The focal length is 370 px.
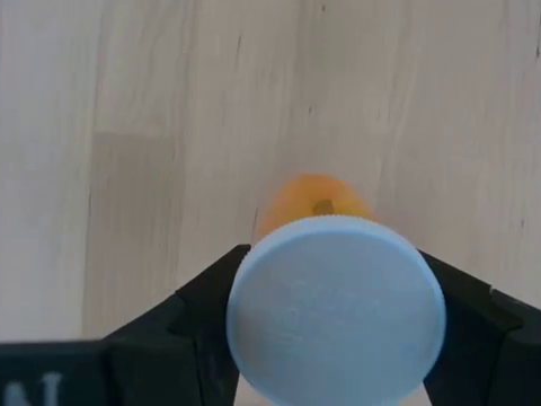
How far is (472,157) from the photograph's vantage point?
0.166 metres

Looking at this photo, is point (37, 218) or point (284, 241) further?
point (37, 218)

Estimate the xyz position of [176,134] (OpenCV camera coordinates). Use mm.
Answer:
(-45, -33, 177)

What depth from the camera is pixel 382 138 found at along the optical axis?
169 millimetres

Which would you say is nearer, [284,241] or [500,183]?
[284,241]

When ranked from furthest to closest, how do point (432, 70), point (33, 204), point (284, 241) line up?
point (33, 204) > point (432, 70) > point (284, 241)

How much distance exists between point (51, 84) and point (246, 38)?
97 millimetres

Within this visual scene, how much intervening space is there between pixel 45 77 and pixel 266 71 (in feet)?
0.353

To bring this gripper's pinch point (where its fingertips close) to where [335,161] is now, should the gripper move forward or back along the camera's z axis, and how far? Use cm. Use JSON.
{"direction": "forward", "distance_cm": 6.3}

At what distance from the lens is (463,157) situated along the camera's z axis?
0.547 ft

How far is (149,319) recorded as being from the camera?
6.4 cm

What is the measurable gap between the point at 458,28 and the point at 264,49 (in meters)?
0.091

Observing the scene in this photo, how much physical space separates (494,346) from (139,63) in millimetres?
178

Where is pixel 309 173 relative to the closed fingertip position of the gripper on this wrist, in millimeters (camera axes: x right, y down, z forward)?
(2, -31, 64)

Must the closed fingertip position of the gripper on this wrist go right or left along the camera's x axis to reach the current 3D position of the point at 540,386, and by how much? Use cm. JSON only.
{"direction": "right", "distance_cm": 2.4}

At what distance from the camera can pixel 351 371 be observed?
70 millimetres

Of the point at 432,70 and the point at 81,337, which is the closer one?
the point at 432,70

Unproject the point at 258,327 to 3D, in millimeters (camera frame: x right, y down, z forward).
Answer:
(-2, 24, 70)

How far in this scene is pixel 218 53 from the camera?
0.172m

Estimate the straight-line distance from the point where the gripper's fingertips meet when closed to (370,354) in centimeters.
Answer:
4.1

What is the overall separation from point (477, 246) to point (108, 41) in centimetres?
20.3

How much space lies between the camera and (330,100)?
17.0cm

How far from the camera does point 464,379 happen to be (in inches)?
2.76

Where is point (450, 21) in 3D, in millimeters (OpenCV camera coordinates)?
(84, -84, 162)

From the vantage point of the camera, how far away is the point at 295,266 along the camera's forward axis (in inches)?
2.67

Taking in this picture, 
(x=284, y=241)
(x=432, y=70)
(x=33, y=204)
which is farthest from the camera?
(x=33, y=204)

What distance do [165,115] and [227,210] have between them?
54mm
